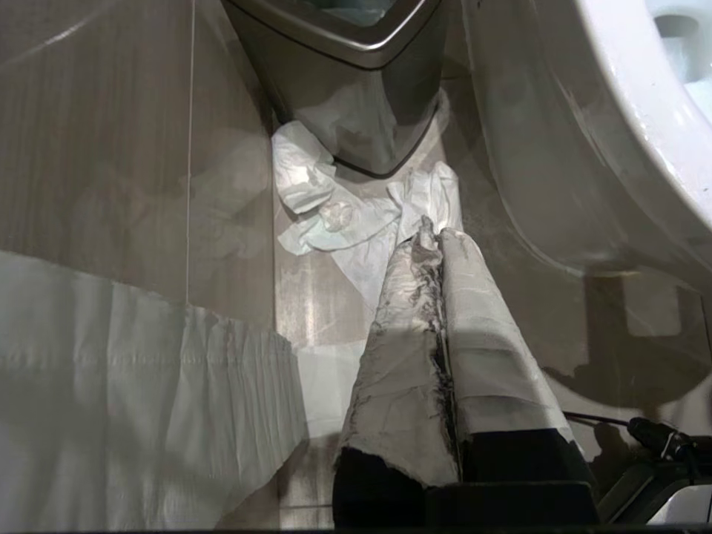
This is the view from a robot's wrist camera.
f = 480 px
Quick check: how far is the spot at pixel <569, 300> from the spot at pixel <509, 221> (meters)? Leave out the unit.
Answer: 0.151
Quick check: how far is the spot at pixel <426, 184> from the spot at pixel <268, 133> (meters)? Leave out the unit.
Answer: 0.255
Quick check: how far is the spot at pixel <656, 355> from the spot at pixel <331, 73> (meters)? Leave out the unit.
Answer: 0.589
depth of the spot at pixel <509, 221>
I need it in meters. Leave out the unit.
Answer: 0.742
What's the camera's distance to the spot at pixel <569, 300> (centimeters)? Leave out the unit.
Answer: 70.5
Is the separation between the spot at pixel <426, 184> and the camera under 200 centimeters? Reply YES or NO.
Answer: YES
